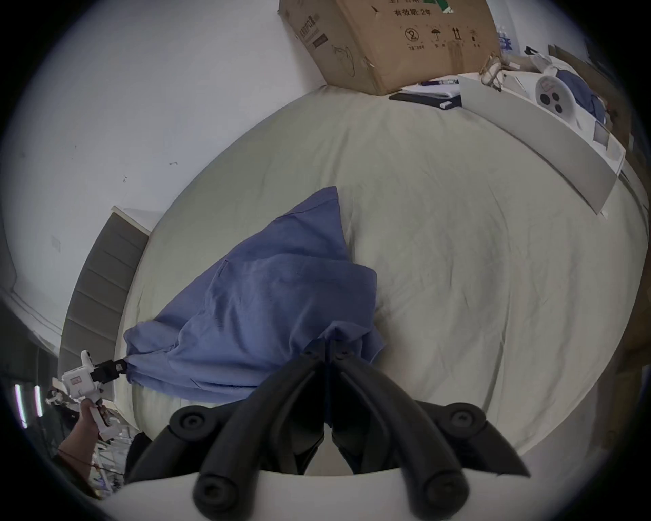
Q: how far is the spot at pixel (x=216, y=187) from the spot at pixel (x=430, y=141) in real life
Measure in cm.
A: 54.5 centimeters
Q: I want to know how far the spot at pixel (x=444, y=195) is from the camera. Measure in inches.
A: 6.1 inches
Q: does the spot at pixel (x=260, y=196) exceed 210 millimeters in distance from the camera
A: yes
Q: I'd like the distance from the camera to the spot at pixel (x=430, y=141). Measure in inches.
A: 7.7 inches
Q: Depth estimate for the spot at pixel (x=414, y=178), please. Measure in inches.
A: 7.0 inches
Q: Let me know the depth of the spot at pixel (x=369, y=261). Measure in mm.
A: 161 millimeters
